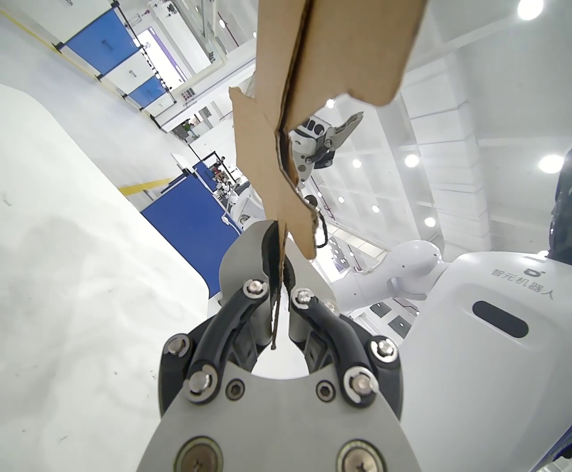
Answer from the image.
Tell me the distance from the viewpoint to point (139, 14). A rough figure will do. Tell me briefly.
About 441 cm.
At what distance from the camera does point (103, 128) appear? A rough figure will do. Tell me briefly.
Roughly 264 cm from the viewpoint.
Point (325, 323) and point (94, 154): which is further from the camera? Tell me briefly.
Point (94, 154).
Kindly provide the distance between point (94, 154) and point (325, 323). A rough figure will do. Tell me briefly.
Just about 283 cm.
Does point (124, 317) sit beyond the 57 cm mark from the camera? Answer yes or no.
no
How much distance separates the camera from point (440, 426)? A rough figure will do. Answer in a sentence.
Point (440, 426) sits about 25 cm away.
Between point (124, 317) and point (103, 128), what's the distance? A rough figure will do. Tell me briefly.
approx 351 cm
